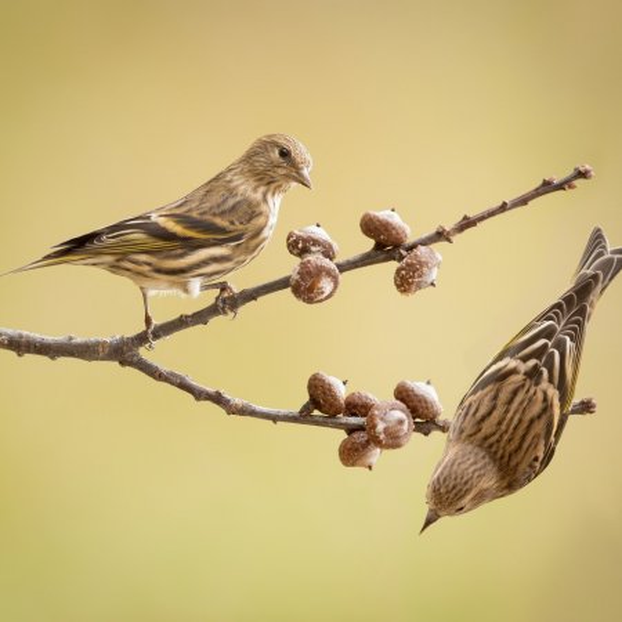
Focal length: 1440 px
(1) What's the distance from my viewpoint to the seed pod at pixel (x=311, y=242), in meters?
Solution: 0.518
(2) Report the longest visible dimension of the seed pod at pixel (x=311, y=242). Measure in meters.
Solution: 0.018
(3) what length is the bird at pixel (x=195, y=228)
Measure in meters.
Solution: 0.125
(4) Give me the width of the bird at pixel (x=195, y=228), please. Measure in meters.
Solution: 0.049
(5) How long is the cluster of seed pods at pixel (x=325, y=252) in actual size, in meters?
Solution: 0.050
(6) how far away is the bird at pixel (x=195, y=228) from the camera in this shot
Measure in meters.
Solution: 0.568
